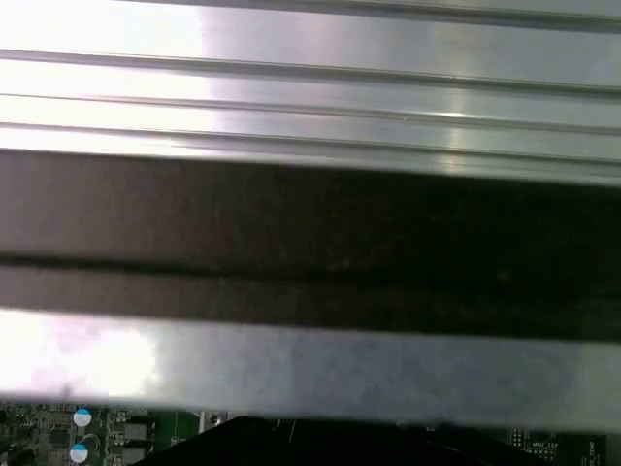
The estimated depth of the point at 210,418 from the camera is 170 mm.
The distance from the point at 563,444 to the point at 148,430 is 189 mm.
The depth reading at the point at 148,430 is 170 mm.
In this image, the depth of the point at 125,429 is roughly 167 mm.
